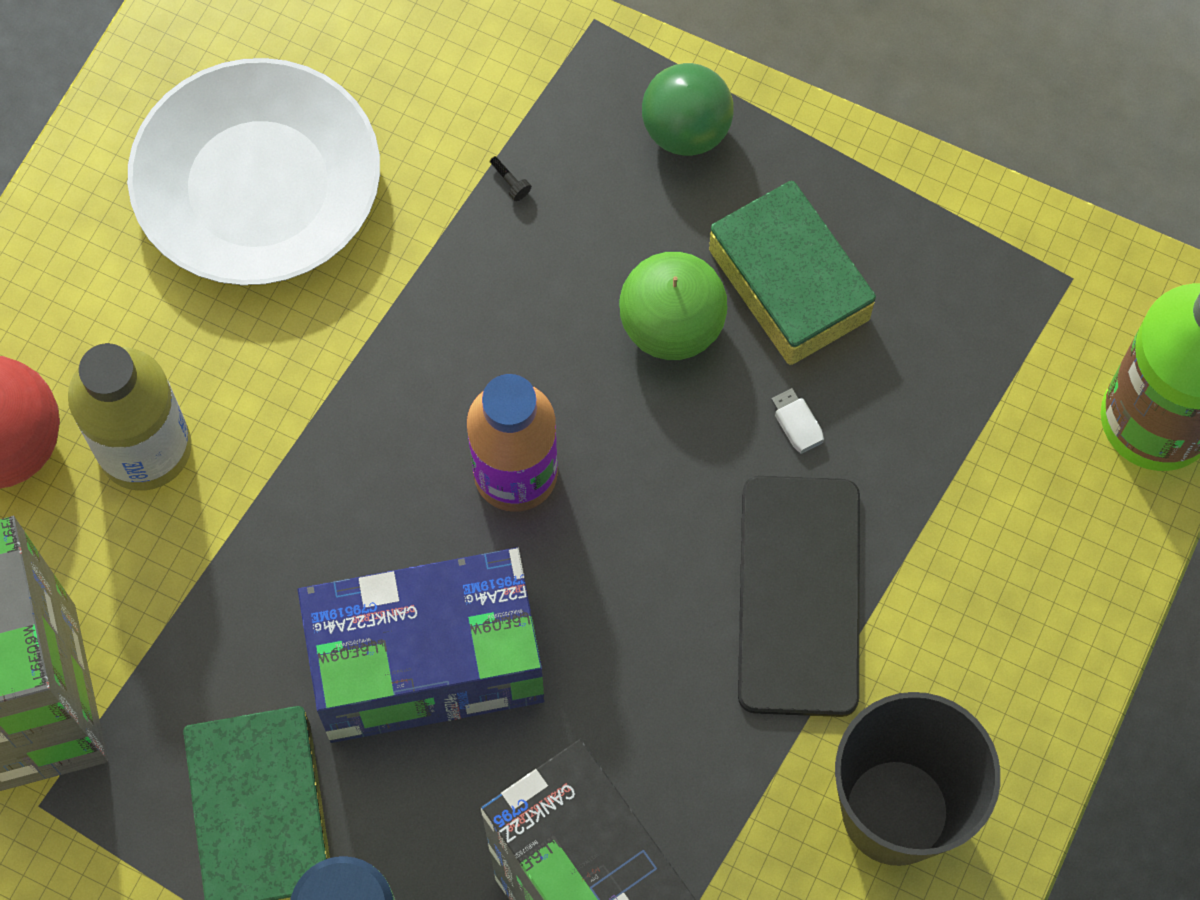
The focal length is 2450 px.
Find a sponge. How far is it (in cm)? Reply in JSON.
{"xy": [255, 803], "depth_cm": 135.6}
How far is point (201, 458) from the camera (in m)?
1.463
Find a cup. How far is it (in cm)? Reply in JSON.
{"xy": [915, 777], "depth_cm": 139.2}
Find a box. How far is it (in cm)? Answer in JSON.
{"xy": [421, 645], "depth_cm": 134.5}
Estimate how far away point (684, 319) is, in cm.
143.6
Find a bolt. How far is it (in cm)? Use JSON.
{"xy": [516, 185], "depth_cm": 151.1}
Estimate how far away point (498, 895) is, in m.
1.372
